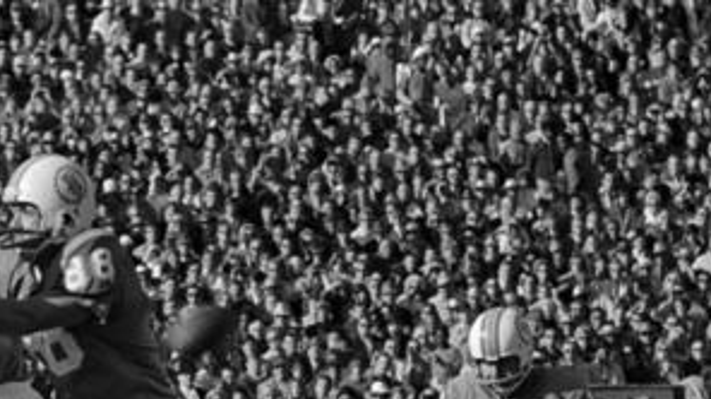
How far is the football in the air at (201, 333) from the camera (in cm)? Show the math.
Opposite edges: (167, 329), (232, 329)
Physical size ≈ 29.7 cm
Size in the image = 232 − 167 = 65 px
Focal length ≈ 3340 px
Distance = focal length × physical size ÷ size in the image = 3340 × 29.7 ÷ 65 = 1526.1 cm
